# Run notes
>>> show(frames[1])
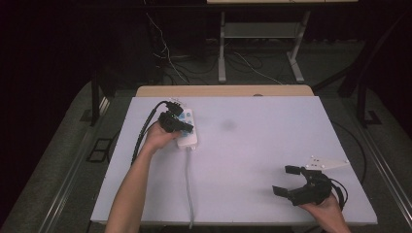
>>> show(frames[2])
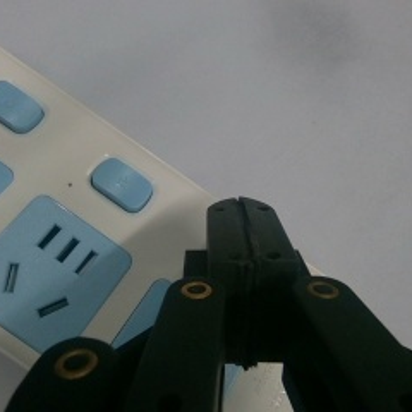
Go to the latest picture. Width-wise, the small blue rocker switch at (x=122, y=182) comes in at 12 mm.
